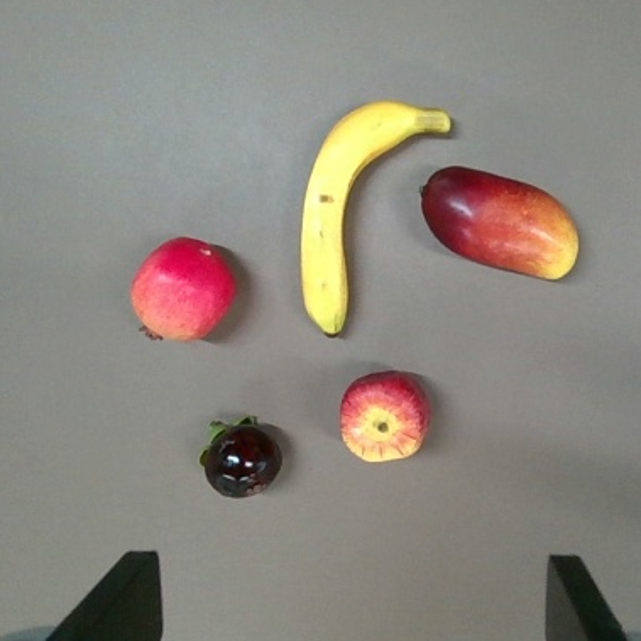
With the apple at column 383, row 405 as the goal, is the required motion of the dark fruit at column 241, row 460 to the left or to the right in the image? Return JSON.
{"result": "right"}
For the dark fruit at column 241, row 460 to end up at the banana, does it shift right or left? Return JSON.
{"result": "right"}
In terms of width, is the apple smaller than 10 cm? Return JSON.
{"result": true}
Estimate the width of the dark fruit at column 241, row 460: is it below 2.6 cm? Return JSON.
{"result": false}
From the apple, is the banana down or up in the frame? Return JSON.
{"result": "up"}
